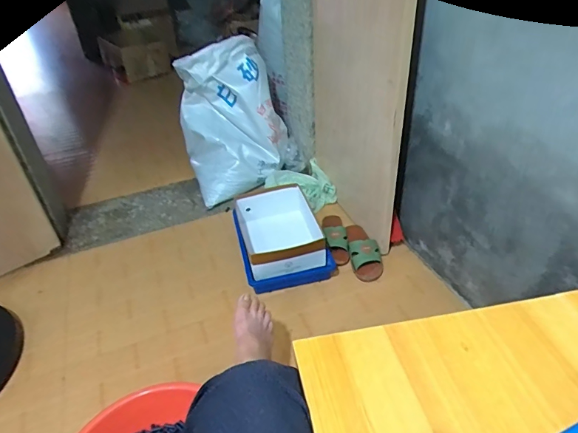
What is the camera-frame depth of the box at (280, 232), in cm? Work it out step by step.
Edges: (270, 189), (293, 273)
Actual size across the view ≈ 26.9 cm
Size in pixels = √((293 − 270)² + (273 − 189)²) = 87 px
Focal length ≈ 410 px
Depth = focal length × actual size / size in pixels = 410 × 26.9 / 87 = 126.8 cm
